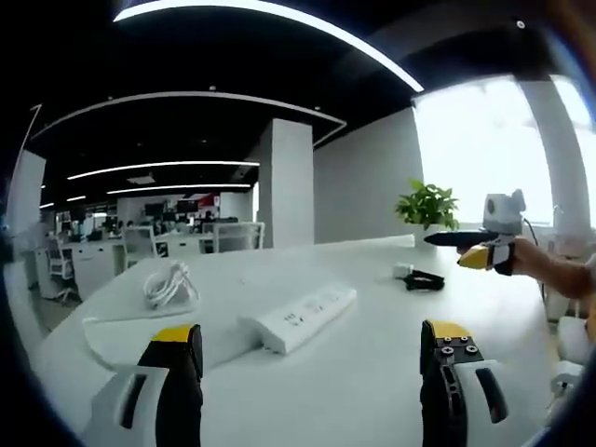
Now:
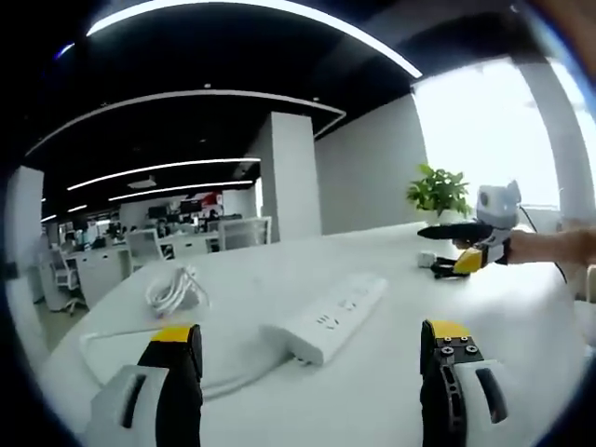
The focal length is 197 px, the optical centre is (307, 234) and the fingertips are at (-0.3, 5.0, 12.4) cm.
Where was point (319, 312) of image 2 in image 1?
[290, 311]
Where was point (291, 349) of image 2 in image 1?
[262, 340]
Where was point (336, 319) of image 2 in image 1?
[302, 318]
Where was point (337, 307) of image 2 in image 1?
[306, 309]
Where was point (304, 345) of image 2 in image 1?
[272, 336]
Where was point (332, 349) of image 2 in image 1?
[296, 342]
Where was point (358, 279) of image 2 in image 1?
[333, 286]
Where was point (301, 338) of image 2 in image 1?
[270, 330]
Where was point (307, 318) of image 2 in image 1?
[278, 315]
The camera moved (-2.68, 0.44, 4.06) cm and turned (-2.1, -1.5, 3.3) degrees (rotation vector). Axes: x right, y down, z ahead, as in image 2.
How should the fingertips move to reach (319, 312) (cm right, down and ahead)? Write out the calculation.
In image 1: (290, 311)
Lens distortion: too large to triangulate
Estimated depth ≈ 22.7 cm
Right of the camera ≈ 1.6 cm
Down from the camera ≈ 9.4 cm
Offset = (right, down, depth) - fingertips = (1.6, 9.4, 22.7) - (-0.3, 5.0, 12.4) = (1.9, 4.4, 10.3) cm
Would closing now pinch that exact spot? no
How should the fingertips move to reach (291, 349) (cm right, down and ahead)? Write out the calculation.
In image 1: (262, 340)
Lens distortion: too large to triangulate
Estimated depth ≈ 18.6 cm
Right of the camera ≈ -1.6 cm
Down from the camera ≈ 12.3 cm
Offset = (right, down, depth) - fingertips = (-1.6, 12.3, 18.6) - (-0.3, 5.0, 12.4) = (-1.3, 7.3, 6.2) cm
Would closing now pinch that exact spot? no
